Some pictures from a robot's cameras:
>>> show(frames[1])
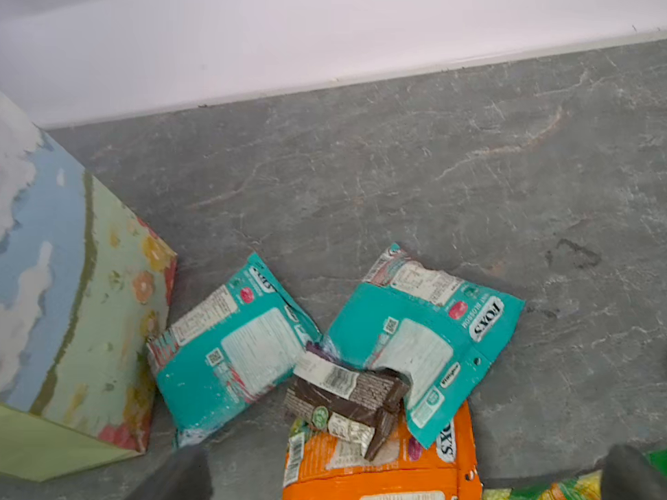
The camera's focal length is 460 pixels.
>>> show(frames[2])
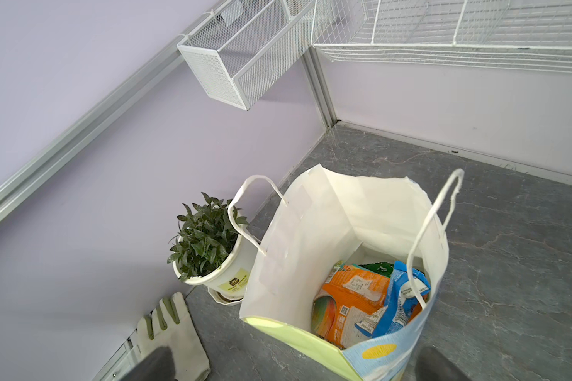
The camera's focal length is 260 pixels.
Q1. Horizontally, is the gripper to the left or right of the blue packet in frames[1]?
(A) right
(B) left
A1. A

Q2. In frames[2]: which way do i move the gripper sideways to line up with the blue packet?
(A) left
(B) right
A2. B

